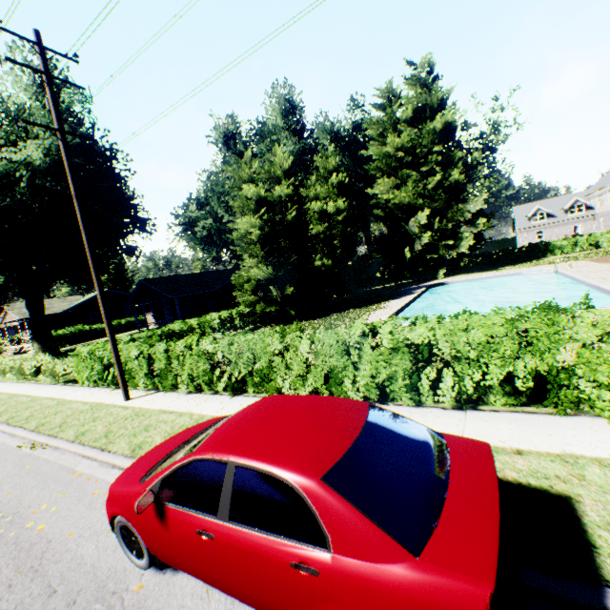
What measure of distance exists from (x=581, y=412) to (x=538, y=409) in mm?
581

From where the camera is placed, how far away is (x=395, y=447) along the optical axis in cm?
282

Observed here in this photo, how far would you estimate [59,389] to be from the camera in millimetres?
14203

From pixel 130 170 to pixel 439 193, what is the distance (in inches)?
1301

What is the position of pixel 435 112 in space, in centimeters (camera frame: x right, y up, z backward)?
(1442, 2129, -3381)

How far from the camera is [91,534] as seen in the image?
4.50m

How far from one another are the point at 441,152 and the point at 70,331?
5012 centimetres

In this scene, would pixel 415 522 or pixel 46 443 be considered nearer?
pixel 415 522

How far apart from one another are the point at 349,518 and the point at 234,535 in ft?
3.72

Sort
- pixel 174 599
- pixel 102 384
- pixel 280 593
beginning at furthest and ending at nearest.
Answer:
1. pixel 102 384
2. pixel 174 599
3. pixel 280 593

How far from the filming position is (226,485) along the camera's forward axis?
2865 mm

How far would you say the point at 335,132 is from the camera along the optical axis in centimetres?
5481

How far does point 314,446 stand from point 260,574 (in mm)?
1076

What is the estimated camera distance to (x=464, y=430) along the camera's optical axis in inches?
203

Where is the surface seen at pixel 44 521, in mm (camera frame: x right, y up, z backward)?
(-4263, -3546, -4988)

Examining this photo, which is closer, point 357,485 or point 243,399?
point 357,485

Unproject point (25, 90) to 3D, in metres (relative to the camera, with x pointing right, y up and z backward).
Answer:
(-19.46, 14.95, -21.22)

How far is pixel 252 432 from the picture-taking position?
321cm

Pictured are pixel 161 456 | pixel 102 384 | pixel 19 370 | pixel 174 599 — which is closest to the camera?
pixel 174 599

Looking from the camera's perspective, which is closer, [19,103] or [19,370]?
[19,370]

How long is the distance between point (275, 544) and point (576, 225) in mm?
67495

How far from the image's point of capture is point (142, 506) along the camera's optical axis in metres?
3.15

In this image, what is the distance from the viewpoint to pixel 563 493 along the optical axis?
11.7 ft
